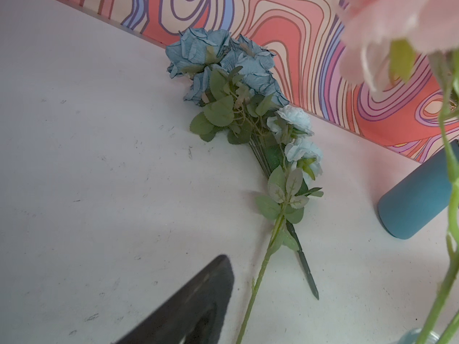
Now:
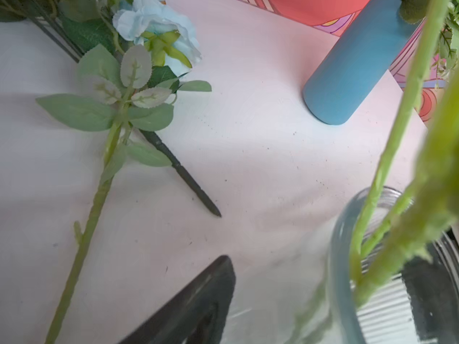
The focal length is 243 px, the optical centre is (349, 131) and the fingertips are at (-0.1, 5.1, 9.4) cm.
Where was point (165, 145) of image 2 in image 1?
[296, 235]
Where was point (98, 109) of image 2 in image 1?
[274, 206]
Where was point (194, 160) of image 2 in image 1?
[307, 249]
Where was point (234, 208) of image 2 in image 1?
[326, 294]
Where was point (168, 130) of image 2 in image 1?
[299, 223]
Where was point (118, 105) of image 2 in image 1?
[282, 205]
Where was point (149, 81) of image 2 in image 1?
[299, 191]
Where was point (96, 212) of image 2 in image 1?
[261, 274]
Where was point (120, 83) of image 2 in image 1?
[285, 190]
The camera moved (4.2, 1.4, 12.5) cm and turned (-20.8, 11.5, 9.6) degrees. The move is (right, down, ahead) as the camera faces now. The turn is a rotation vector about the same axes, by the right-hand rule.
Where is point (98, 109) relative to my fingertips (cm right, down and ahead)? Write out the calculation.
Match in image 1: (274, 206)
Lens distortion: small
Without the rotation = (274, 206) rotated by (20.8, -11.5, -9.6) degrees = (229, 134)
Disparity in x = 229 − 98 = 131 px
Pixels from centre = 229 − 349 = -120 px
Depth = (focal length × move right − pixels from centre × move ahead) / disparity = (243 × 4.2 − (-120) × 12.5) / 131 = (1020.6 − (-1500)) / 131 = 2520.6 / 131 = 19.2 cm
Right of the camera ≈ -20.0 cm
Down from the camera ≈ -1.7 cm
From the fingertips = (right, down, depth) − fingertips = (-20.0, -1.7, 19.2) − (-0.1, 5.1, 9.4) = (-19.9, -6.8, 9.8) cm
Would the fingertips close on that exact spot? no
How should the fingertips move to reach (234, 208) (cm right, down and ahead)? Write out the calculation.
Match in image 1: (326, 294)
Lens distortion: small
Without the rotation = (326, 294) rotated by (20.8, -11.5, -9.6) degrees = (300, 195)
Disparity in x = 300 − 234 = 66 px
Pixels from centre = 300 − 349 = -49 px
Depth = (focal length × move right − pixels from centre × move ahead) / disparity = (243 × 4.2 − (-49) × 12.5) / 66 = (1020.6 − (-612.5)) / 66 = 1633.1 / 66 = 24.7 cm
Right of the camera ≈ -11.8 cm
Down from the camera ≈ 7.3 cm
From the fingertips = (right, down, depth) − fingertips = (-11.8, 7.3, 24.7) − (-0.1, 5.1, 9.4) = (-11.7, 2.2, 15.3) cm
Would the fingertips close on that exact spot? no
